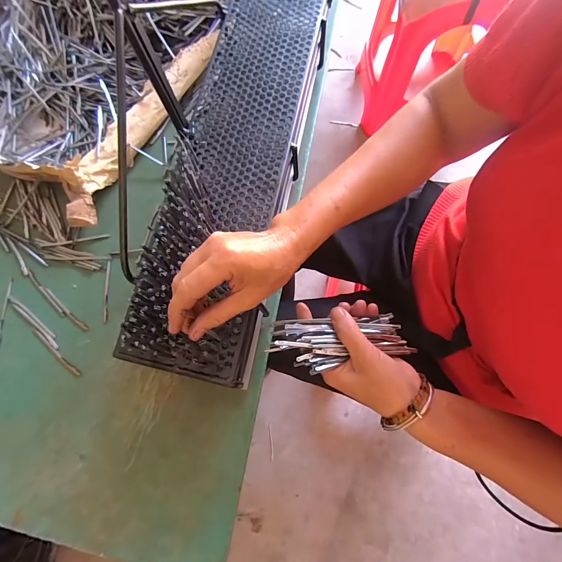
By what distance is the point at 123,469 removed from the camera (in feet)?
1.279

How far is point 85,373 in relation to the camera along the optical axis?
1.392 ft

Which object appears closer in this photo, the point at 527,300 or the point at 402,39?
the point at 527,300

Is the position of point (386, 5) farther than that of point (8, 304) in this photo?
Yes

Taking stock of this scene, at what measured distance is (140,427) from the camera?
402 millimetres

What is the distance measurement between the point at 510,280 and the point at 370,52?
1.343 m

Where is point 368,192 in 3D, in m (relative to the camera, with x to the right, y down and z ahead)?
(0.087, -0.088, 0.304)

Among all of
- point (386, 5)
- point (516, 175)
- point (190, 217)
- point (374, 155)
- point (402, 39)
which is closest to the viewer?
point (516, 175)

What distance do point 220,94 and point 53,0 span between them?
1.312 ft

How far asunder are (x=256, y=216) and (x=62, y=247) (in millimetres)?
326

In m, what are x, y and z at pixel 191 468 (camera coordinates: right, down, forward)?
(-0.113, 0.235, 0.386)

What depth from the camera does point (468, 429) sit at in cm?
28.1

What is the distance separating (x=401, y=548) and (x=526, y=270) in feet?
3.228

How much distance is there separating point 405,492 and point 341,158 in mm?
1138

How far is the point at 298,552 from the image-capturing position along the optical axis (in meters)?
0.872

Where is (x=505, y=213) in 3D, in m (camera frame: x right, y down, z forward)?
(0.196, -0.059, 0.269)

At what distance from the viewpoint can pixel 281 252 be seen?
27.2cm

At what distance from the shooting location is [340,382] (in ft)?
0.977

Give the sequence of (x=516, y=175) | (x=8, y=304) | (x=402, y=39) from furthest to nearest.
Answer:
(x=402, y=39) → (x=8, y=304) → (x=516, y=175)

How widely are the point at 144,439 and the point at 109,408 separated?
0.213 ft

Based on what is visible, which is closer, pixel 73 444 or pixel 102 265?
pixel 73 444

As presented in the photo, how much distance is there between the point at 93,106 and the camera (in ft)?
1.729

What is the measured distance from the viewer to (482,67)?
0.239 m
